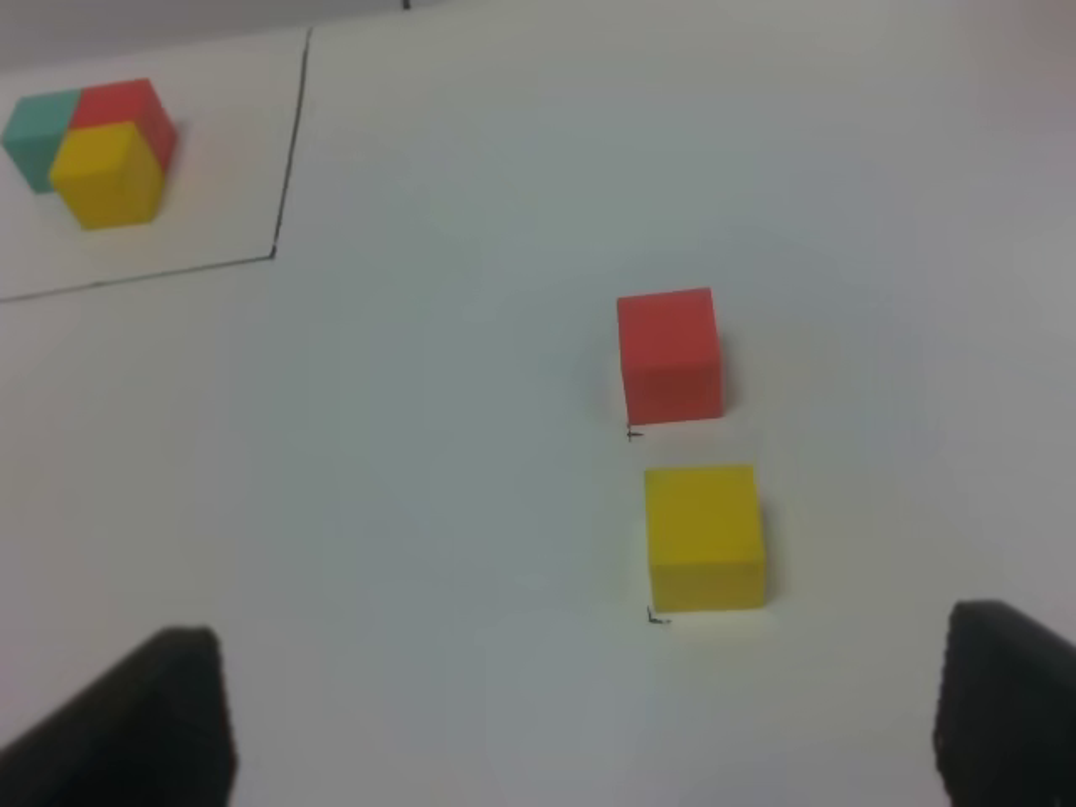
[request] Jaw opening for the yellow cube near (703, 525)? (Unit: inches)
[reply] 1.6 in or so.
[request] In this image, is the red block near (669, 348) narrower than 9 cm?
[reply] yep
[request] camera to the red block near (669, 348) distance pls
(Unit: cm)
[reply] I'd estimate 41.0 cm.
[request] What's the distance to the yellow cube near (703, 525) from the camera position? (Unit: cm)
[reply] I'd say 35.9 cm.
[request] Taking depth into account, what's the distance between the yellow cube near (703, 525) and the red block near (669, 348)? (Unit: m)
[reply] Somewhere around 0.083 m.
